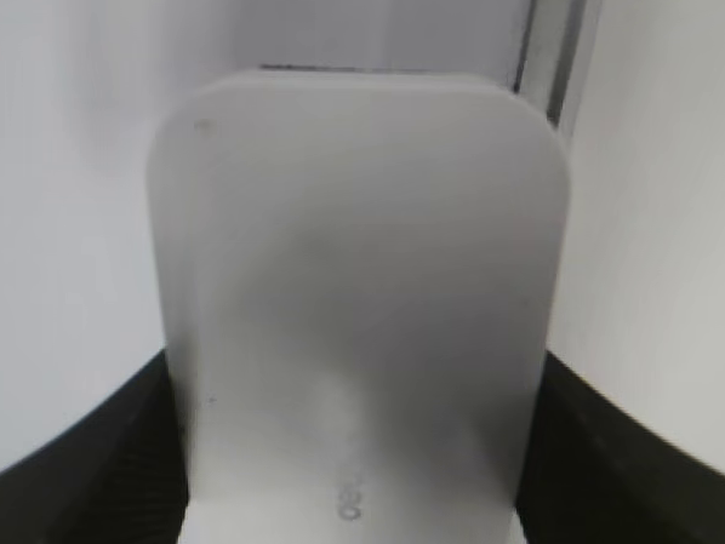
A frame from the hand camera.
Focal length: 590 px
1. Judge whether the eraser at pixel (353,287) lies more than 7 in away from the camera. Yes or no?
no
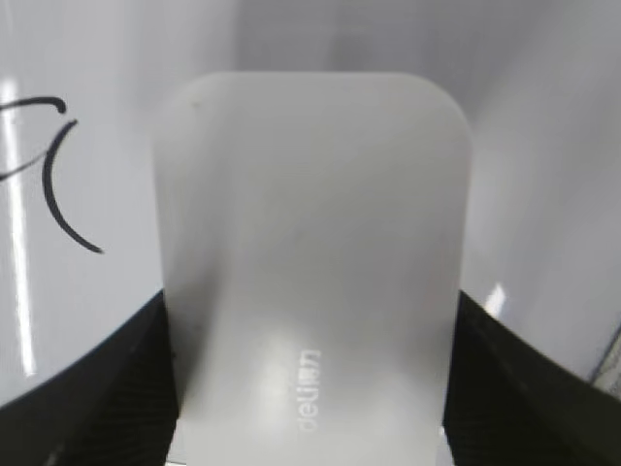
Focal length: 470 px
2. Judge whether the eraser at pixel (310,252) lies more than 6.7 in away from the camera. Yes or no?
no
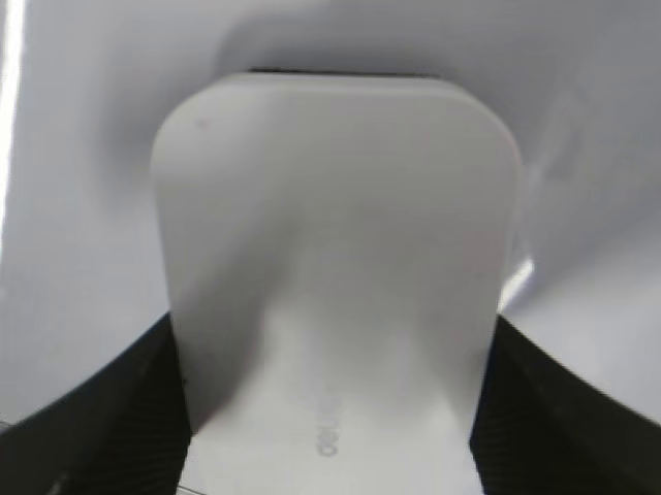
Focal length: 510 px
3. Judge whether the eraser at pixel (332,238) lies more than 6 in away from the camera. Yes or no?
no
